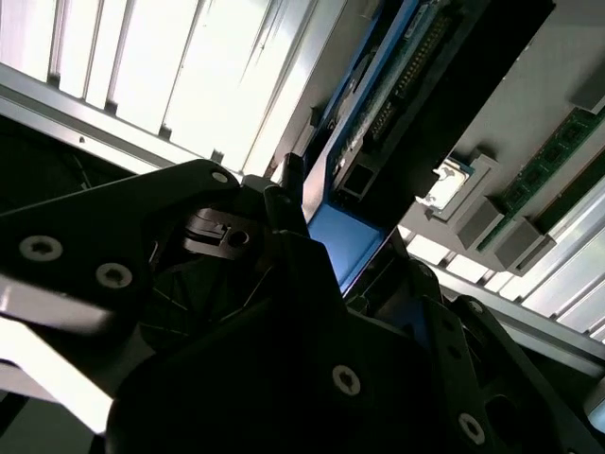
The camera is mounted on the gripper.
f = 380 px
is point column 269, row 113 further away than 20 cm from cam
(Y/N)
Y
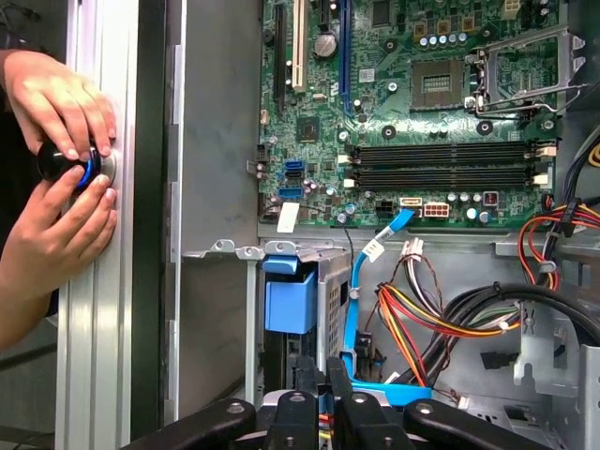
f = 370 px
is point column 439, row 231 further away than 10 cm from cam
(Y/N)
Y
